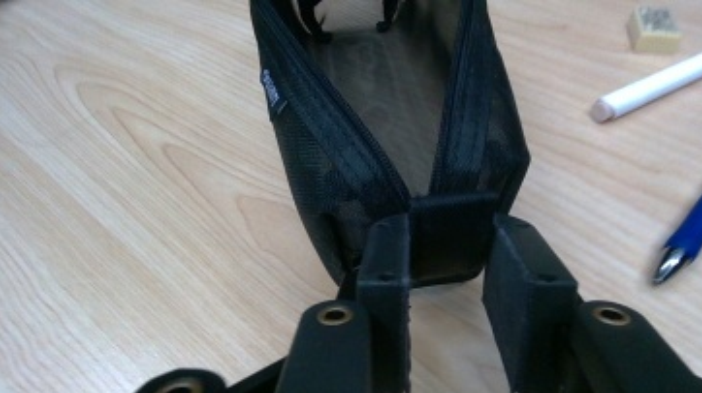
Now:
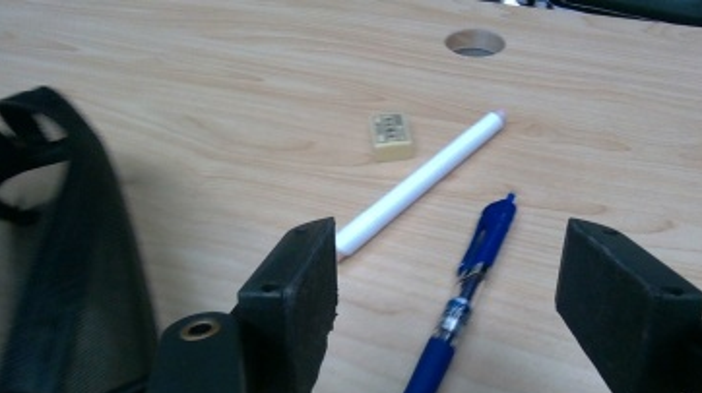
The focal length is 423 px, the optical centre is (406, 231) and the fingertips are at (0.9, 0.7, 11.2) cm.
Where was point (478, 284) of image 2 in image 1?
out of view
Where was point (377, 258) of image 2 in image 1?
[638, 127]
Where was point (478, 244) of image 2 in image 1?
out of view
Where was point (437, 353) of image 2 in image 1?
out of view
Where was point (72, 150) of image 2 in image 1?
out of view
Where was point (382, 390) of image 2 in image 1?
[650, 225]
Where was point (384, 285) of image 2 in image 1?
[648, 149]
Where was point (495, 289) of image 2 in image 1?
out of view
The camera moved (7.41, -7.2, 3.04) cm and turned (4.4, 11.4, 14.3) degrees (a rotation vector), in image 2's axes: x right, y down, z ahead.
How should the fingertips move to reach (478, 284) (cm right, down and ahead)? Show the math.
In image 1: out of view, so can't triangulate
Depth by eye ≈ 19.0 cm
Right of the camera = (x - centre x) × depth / focal length = (478 - 406) × 19.0 / 423 = 3.2 cm
Down from the camera = (y - centre y) × depth / focal length = (284 - 231) × 19.0 / 423 = 2.4 cm
Offset = (right, down, depth) - fingertips = (3.2, 2.4, 19.0) - (0.9, 0.7, 11.2) = (2.3, 1.7, 7.8) cm
Between the fingers? no
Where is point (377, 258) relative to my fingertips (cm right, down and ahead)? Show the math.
In image 1: (638, 127)
Lens distortion: small
Without the rotation = (638, 127) rotated by (-4.4, -11.4, -14.3) degrees = (511, 128)
Shift in x = 511 - 377 = 134 px
Pixels from centre = 511 - 406 = 105 px
Depth = (focal length × move right - pixels from centre × move ahead) / shift = (423 × 7.41 - 105 × 3.04) / 134 = (3134.43 - 319.2) / 134 = 2815.23 / 134 = 21.0 cm
Right of the camera = (x - centre x) × depth / focal length = (377 - 406) × 21.0 / 423 = -1.4 cm
Down from the camera = (y - centre y) × depth / focal length = (258 - 231) × 21.0 / 423 = 1.3 cm
Offset = (right, down, depth) - fingertips = (-1.4, 1.3, 21.0) - (0.9, 0.7, 11.2) = (-2.3, 0.6, 9.8) cm
Between the fingers? no
